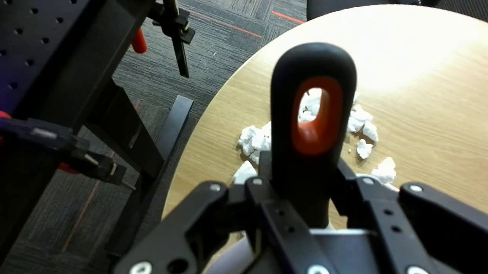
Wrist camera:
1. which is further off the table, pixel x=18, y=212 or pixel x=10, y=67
pixel x=10, y=67
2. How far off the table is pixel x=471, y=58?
0.0 centimeters
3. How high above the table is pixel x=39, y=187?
11.0 centimeters
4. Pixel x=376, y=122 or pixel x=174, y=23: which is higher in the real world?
pixel x=174, y=23
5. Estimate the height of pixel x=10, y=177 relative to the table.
11.2 centimeters
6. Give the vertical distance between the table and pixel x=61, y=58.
12.3 centimeters
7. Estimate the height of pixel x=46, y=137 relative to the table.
16.1 centimeters
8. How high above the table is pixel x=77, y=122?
11.5 centimeters
